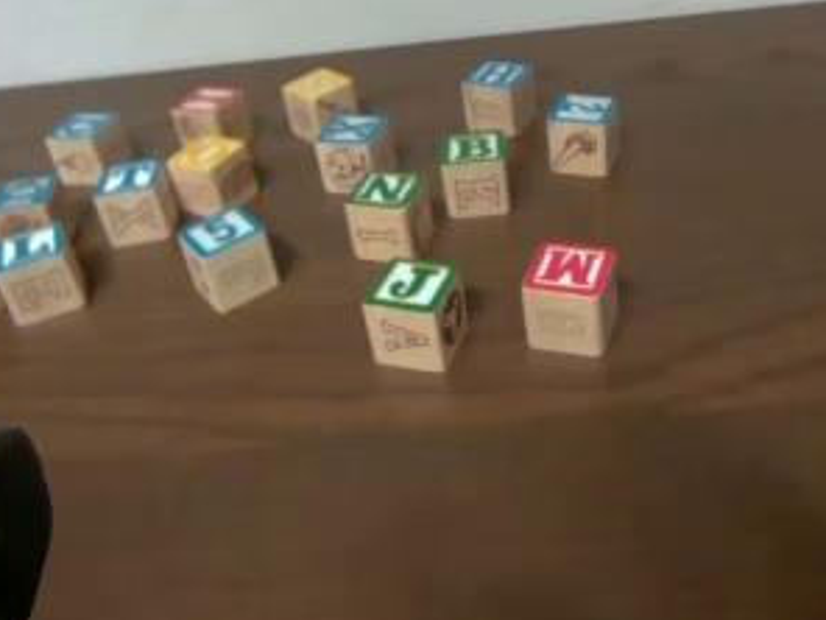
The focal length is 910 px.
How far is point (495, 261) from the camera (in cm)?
40.1
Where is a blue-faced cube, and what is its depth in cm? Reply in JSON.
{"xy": [230, 261], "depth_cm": 38.1}
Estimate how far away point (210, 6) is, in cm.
60.4
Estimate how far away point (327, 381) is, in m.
0.35
